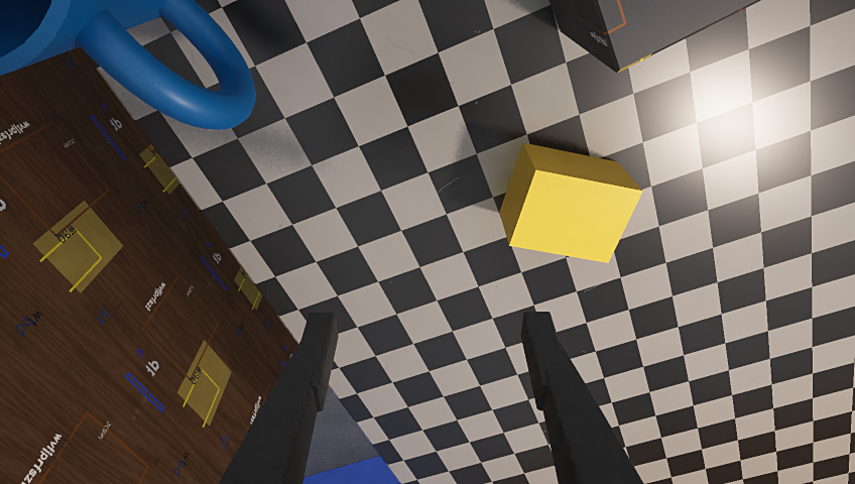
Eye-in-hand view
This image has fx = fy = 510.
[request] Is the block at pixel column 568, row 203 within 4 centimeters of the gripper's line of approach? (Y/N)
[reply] N
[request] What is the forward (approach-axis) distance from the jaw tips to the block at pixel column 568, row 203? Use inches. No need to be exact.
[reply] Roughly 2 inches
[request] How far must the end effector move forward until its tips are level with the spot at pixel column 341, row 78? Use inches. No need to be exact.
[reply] Roughly 3 inches
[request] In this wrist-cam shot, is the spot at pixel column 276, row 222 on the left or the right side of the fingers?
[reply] Left
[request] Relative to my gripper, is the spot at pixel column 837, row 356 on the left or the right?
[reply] Right
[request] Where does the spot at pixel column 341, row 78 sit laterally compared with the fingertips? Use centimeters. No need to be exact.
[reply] 3 centimeters left
